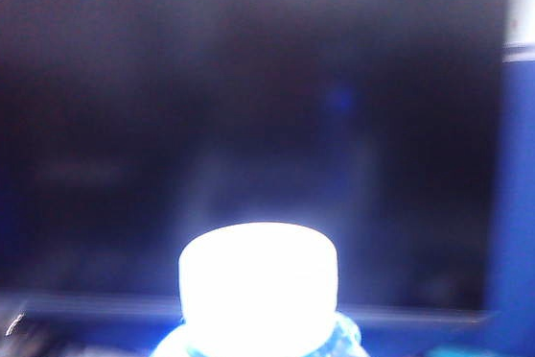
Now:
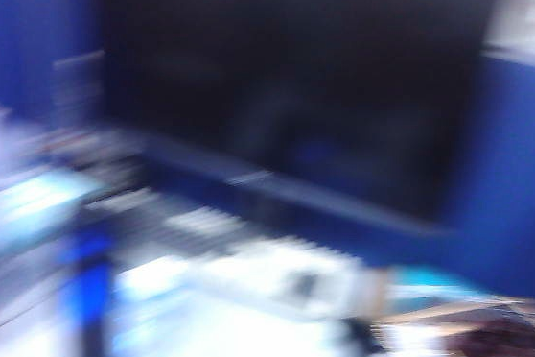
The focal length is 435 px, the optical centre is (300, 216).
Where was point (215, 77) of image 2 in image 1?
[107, 192]
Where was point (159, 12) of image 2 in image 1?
[1, 125]
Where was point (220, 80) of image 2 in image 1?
[115, 194]
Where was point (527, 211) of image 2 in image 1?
out of view
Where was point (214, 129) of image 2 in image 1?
[126, 262]
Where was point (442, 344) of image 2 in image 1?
out of view
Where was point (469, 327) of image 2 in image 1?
out of view
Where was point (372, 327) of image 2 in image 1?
out of view
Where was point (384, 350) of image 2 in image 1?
out of view
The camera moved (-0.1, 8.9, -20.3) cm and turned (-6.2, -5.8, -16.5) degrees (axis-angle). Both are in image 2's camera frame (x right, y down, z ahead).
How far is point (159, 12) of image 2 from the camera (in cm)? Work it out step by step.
In image 1: (1, 125)
Lens distortion: small
Corrected for the turn = (1, 125) rotated by (6.2, 5.8, 16.5) degrees = (94, 8)
Disparity in x = 94 - 159 = -65 px
Pixels from centre = 94 - 300 = -206 px
Depth = (focal length * move right - pixels from centre * move ahead) / disparity = (435 * (-0.1) - (-206) * (-20.3)) / (-65) = (-43.5 - 4181.8) / (-65) = -4225.3 / (-65) = 65.0 cm
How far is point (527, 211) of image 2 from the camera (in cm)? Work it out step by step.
In image 1: out of view, so can't triangulate
Depth by eye ~ 72.1 cm
